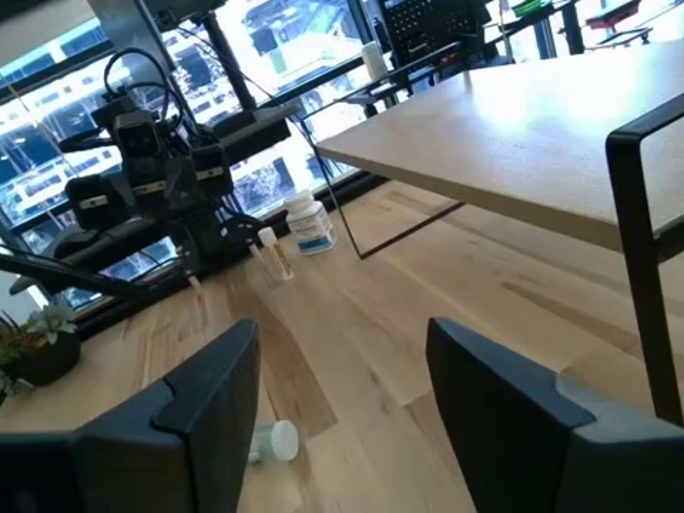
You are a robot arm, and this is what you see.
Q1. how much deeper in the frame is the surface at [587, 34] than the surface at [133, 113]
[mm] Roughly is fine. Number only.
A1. 1711

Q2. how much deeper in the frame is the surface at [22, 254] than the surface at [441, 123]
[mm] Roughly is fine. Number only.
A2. 265

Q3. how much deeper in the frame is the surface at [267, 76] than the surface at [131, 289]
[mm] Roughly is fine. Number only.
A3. 1948

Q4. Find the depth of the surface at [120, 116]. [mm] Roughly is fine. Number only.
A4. 533

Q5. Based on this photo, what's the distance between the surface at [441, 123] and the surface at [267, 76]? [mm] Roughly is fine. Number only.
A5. 2514

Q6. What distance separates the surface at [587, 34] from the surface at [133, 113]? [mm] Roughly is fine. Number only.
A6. 2375

